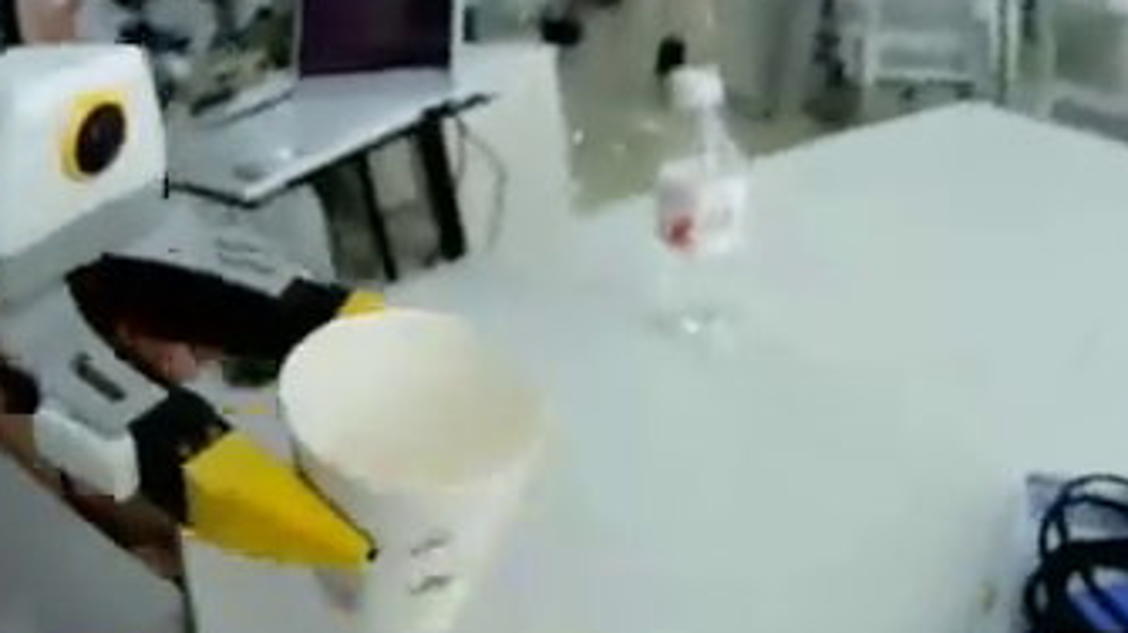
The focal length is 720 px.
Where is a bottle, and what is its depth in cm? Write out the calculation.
Pixel: (702, 190)
Edges: (658, 202), (745, 202)
Size in pixels = 745 - 658 = 87 px
Real size ≈ 5.6 cm
Depth = focal length * real size / size in pixels = 720 * 5.6 / 87 = 46.3 cm
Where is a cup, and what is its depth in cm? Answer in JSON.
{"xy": [415, 429], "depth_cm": 17.1}
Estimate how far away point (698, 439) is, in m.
0.391
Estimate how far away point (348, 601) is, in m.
0.189
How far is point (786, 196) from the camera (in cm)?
70.2
